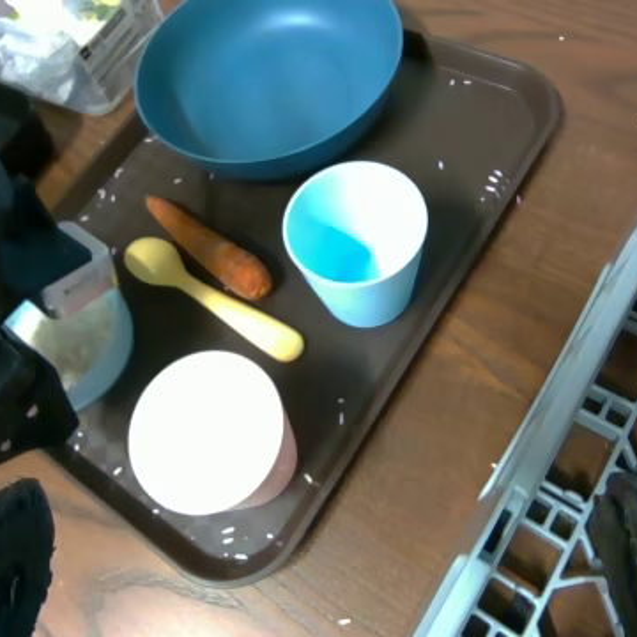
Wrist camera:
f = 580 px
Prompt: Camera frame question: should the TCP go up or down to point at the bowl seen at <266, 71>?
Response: up

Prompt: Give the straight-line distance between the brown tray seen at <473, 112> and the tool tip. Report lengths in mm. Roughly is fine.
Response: 392

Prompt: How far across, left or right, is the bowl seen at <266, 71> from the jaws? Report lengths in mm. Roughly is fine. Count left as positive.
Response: +41

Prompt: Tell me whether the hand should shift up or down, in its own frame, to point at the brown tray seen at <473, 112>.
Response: up

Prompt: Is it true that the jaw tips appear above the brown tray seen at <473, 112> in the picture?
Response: no

